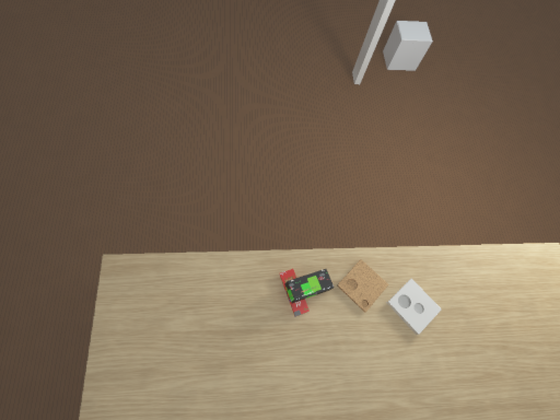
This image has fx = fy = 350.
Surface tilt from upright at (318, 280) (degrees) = 80
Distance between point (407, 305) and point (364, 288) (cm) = 11.5
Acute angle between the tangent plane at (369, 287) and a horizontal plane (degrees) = 0
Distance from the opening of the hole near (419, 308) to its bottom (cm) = 0.9
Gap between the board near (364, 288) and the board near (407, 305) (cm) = 2.3
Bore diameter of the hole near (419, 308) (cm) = 2.6
